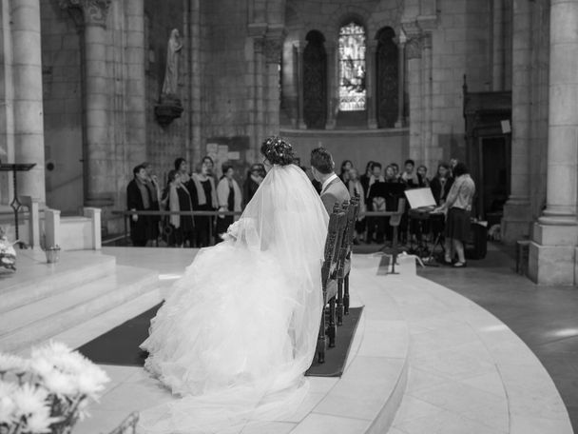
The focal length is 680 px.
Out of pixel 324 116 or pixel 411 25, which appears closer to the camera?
pixel 411 25

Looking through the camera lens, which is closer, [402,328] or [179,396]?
[179,396]

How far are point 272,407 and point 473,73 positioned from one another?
585 inches

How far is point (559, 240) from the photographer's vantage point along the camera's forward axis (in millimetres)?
8905

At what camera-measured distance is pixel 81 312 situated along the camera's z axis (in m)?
5.68

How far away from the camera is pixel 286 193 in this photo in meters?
4.51

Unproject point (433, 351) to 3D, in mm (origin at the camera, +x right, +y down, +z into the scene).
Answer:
(1164, 1080, 5486)

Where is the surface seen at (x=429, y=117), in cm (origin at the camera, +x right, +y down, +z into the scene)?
(351, -249, 1714)

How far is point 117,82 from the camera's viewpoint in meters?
13.3

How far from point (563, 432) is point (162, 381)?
7.82 feet

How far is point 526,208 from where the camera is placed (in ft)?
41.1

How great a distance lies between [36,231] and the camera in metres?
8.64

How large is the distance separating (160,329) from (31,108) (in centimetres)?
592

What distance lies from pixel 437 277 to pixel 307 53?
14703 millimetres

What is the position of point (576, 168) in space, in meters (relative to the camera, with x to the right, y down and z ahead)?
(3.74, -0.62, 8.89)

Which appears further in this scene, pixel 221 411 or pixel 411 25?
pixel 411 25

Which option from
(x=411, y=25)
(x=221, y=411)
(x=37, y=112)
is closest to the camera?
(x=221, y=411)

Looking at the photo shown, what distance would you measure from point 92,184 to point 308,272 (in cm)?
929

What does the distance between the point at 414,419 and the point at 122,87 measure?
35.4 ft

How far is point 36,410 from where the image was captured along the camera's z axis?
5.15 feet

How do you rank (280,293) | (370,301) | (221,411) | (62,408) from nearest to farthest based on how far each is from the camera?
1. (62,408)
2. (221,411)
3. (280,293)
4. (370,301)

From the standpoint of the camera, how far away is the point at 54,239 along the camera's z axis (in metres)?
8.30

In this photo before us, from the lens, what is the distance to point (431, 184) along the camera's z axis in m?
13.0
